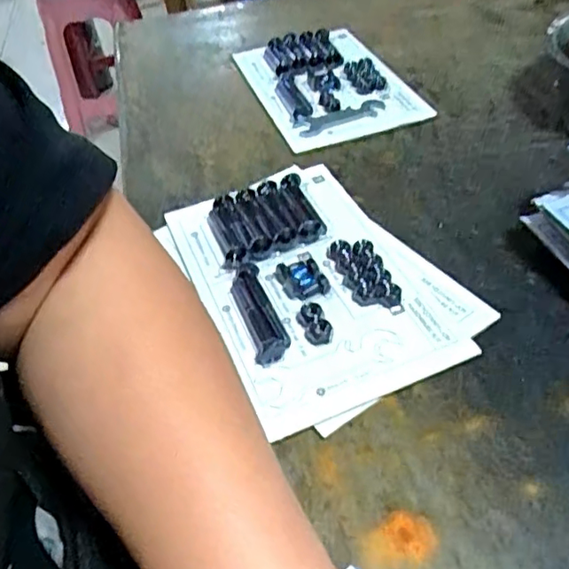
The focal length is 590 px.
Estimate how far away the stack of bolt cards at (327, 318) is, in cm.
43.8
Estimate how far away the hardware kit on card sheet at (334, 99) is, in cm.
64.9
